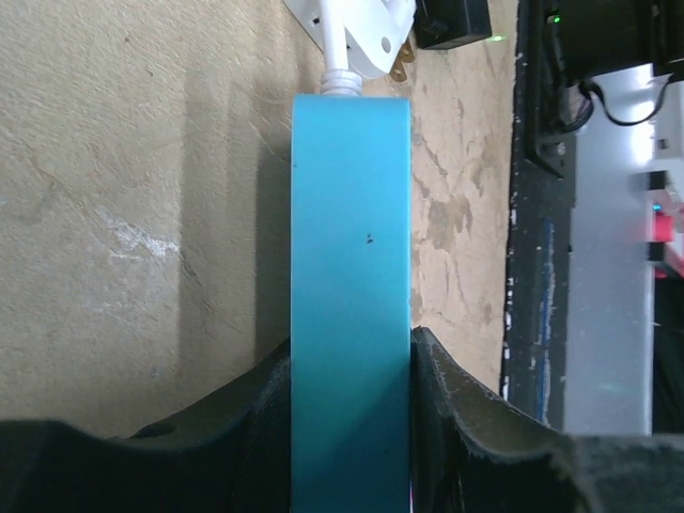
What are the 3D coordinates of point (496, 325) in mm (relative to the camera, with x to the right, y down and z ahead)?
(98, 44, 282)

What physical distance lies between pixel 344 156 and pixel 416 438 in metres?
0.073

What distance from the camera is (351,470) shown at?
0.116 metres

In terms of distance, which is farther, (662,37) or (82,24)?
(662,37)

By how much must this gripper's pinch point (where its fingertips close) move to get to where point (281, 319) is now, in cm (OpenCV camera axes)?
(-2.6, -0.5, 0.7)

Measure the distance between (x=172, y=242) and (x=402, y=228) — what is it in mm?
62

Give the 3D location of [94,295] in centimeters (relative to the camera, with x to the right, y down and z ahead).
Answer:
(-5.8, 0.9, 11.4)

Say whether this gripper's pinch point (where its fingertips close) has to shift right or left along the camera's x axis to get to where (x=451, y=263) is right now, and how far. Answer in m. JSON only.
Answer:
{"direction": "right", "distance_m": 0.052}

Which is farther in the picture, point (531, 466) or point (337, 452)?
point (337, 452)

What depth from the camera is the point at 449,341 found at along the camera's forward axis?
237 mm

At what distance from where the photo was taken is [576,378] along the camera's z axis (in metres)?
0.391

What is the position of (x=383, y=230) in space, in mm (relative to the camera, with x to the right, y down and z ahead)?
(11, -7, 117)

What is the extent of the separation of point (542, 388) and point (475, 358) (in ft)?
0.345

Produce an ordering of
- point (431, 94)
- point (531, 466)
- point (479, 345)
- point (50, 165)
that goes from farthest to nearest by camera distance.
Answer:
point (479, 345), point (431, 94), point (50, 165), point (531, 466)

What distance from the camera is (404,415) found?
116 millimetres

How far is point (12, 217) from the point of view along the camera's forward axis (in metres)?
0.103

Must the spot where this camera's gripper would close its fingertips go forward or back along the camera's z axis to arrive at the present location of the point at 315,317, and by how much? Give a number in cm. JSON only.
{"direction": "back", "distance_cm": 3.2}

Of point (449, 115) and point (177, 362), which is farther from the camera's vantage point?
point (449, 115)

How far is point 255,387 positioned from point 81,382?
0.046 metres

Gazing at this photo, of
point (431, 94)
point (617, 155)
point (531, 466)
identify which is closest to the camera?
point (531, 466)

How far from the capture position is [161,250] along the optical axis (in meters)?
0.126

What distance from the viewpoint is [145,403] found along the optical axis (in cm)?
12.2

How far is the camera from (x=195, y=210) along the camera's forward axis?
0.133m

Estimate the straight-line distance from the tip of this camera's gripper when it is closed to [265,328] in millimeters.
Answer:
31

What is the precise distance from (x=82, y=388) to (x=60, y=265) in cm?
2.9

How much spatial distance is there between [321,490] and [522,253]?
238 mm

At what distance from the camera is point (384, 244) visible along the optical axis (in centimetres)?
11.7
